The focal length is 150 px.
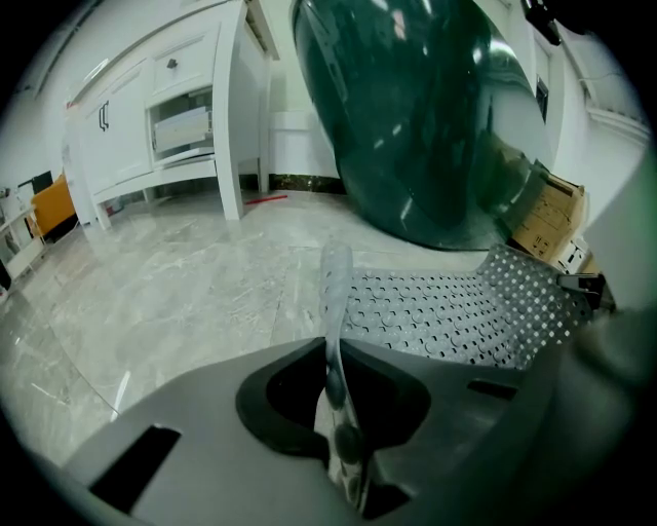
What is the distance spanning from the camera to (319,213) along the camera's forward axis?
57.0 cm

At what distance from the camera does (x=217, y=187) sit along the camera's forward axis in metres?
0.783

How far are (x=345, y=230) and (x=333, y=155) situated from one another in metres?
0.242

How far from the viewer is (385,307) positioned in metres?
0.241

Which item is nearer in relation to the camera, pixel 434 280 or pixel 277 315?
pixel 277 315

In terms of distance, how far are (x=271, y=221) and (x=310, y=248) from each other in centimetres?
20.0

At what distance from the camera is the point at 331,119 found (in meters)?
0.329

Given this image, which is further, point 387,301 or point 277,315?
point 387,301

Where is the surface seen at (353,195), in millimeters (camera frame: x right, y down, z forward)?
(85, -221, 474)

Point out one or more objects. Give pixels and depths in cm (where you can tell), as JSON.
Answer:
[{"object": "mat", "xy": [452, 314], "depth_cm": 23.1}, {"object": "white cabinet", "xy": [174, 112]}]

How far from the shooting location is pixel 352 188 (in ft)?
1.490

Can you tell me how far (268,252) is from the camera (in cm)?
34.0

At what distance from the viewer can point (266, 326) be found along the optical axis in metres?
0.202

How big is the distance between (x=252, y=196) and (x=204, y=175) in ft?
1.091

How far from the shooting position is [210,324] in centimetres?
18.8

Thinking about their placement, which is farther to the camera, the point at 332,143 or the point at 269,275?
the point at 332,143

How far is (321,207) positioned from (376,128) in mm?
377

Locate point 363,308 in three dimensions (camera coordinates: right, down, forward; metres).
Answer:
(0.058, 0.072, 0.239)
